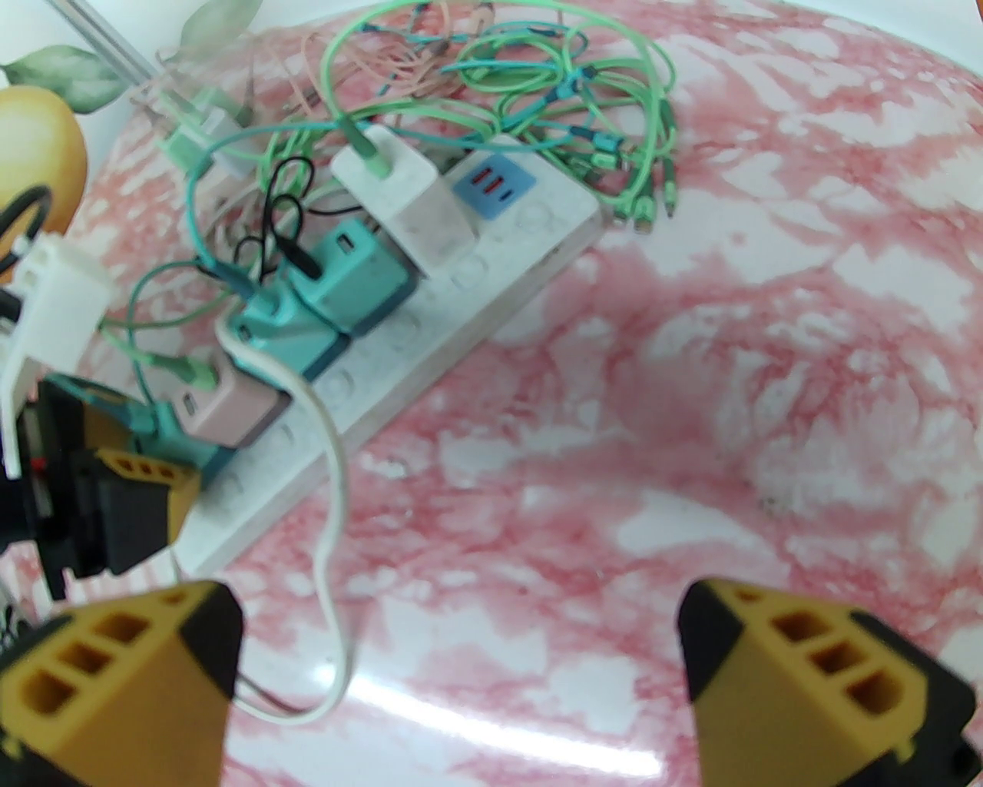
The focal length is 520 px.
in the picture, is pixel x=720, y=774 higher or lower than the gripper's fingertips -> Pixel x=720, y=774 is lower in the picture.
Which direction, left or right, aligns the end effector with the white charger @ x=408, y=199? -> Left!
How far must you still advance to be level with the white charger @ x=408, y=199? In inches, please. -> 5.8 in forward.
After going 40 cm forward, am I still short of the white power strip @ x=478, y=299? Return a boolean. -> False
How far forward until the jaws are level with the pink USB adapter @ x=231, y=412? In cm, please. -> Approximately 13.5 cm.
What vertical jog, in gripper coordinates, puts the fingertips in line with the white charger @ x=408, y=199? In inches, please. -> It's 2.2 in up.
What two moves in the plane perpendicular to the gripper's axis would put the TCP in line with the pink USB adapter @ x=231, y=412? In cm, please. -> You'd move 11.1 cm left and 3.5 cm down.
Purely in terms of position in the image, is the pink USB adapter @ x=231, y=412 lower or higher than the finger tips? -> The pink USB adapter @ x=231, y=412 is higher in the image.
